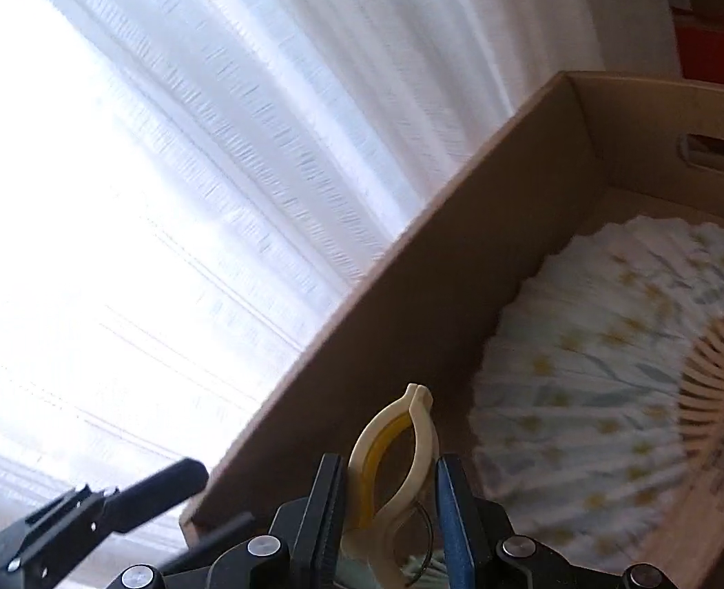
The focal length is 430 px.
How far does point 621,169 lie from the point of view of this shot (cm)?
approximately 27.7 centimetres

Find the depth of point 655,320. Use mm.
approximately 206 millimetres

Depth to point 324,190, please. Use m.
approximately 0.292 metres

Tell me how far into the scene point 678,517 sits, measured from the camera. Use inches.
approximately 5.1 inches

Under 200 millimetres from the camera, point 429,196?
no

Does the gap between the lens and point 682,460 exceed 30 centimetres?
no

